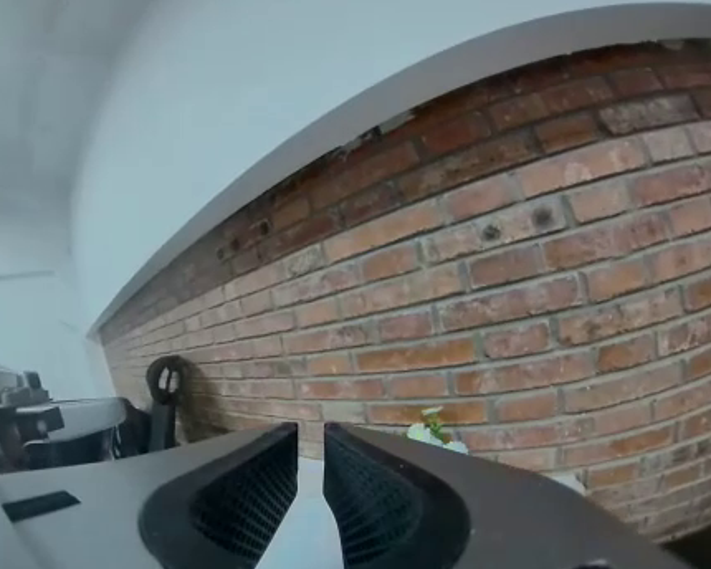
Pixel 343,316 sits 51 centimeters from the camera.
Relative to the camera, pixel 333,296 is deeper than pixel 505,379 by 13 centimeters.
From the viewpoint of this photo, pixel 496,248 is 39 centimeters away.
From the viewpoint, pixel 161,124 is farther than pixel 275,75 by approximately 18 centimeters.
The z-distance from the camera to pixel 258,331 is 62 centimeters.
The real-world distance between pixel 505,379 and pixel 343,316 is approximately 32 centimeters.
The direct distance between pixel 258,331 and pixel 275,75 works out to 58 centimeters.
